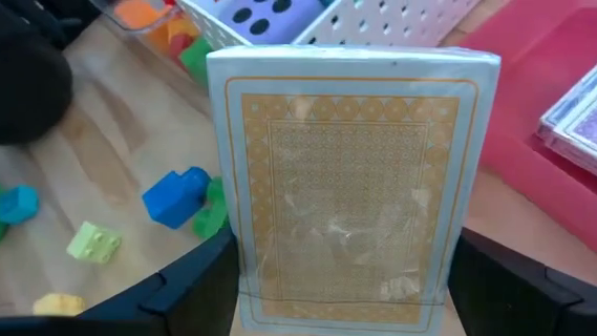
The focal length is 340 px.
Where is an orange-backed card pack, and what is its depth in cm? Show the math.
Location: (344, 188)
Edges: (225, 191), (469, 195)
Apparent span = sqrt((469 - 225)^2 + (195 - 191)^2) = 244 px
Physical span ≈ 6.3 cm
Depth = focal length * physical span / apparent span = 340 * 6.3 / 244 = 8.8 cm
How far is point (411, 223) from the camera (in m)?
0.09
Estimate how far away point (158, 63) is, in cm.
43.5
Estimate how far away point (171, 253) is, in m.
0.32
